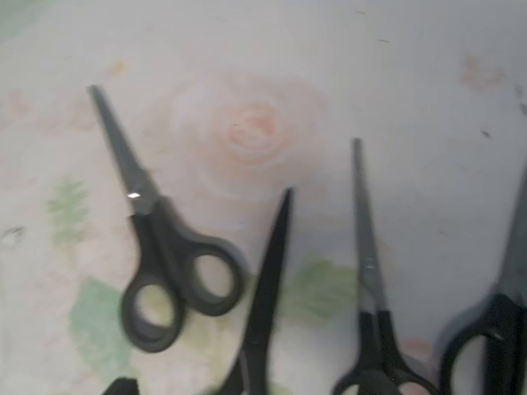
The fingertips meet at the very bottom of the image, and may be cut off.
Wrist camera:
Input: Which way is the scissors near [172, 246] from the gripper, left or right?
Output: left
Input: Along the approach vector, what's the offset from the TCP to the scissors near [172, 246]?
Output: ~3.5 in
